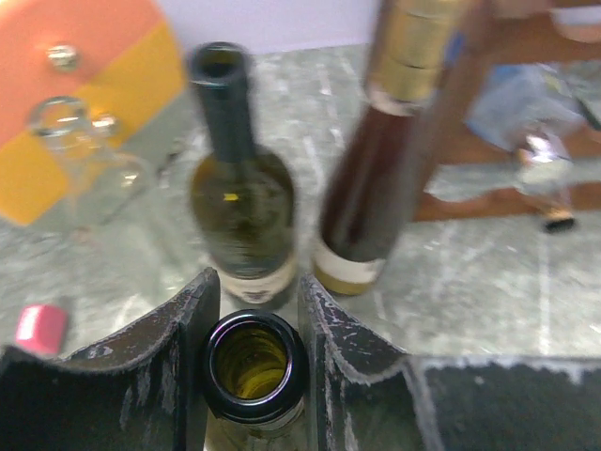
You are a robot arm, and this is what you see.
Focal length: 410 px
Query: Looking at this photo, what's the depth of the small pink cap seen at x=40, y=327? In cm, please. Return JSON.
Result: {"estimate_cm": 36.3}
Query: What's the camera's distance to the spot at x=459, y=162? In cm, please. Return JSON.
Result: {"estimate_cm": 36.7}
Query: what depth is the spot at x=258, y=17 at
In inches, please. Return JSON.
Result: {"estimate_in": 22.0}
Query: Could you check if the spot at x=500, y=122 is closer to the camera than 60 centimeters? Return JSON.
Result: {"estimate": true}
